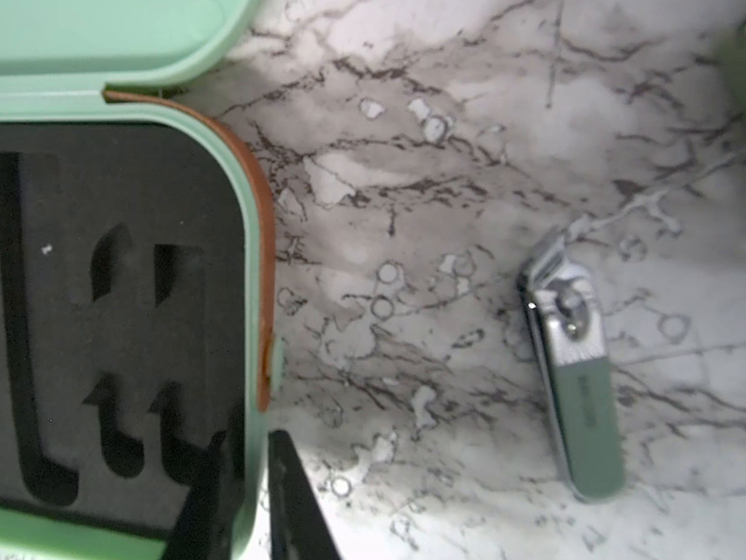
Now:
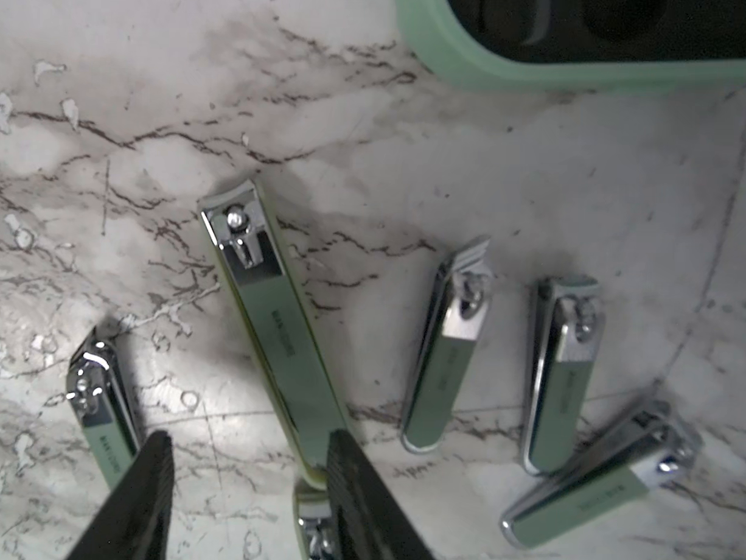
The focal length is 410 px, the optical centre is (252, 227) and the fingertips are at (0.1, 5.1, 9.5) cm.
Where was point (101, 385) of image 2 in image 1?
[588, 307]
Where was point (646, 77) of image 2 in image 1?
out of view
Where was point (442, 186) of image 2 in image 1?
out of view
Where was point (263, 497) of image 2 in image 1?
out of view
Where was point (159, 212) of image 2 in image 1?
[637, 63]
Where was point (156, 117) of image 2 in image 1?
out of view
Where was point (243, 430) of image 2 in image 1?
out of view
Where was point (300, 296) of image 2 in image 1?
out of view
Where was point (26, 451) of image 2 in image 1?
[426, 408]
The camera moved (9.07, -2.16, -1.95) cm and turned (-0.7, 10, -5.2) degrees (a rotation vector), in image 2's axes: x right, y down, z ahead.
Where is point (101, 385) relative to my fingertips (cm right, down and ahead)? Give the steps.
Same point in image 1: (588, 307)
Lens distortion: small
Without the rotation = (588, 307) rotated by (0.7, -10, 5.2) degrees = (475, 317)
Disparity in x = 475 − 101 = 374 px
Pixels from centre = 475 − 252 = 223 px
Depth = (focal length × move right − pixels from centre × move ahead) ÷ disparity = (410 × 9.07 − 223 × (-1.95)) ÷ 374 = (3718.7 − (-434.85)) ÷ 374 = 4153.55 ÷ 374 = 11.1 cm
Right of the camera ≈ -4.1 cm
Down from the camera ≈ 4.0 cm
From the fingertips = (right, down, depth) − fingertips = (-4.1, 4.0, 11.1) − (0.1, 5.1, 9.5) = (-4.2, -1.1, 1.6) cm
Is that point where the fingertips would close? no
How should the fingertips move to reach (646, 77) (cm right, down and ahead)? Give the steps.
Same point in image 1: out of view, so can't triangulate
Depth ≈ 8.8 cm
Right of the camera ≈ 8.4 cm
Down from the camera ≈ -3.0 cm
From the fingertips = (right, down, depth) − fingertips = (8.4, -3.0, 8.8) − (0.1, 5.1, 9.5) = (8.3, -8.1, -0.7) cm
Is that point where the fingertips would close? no
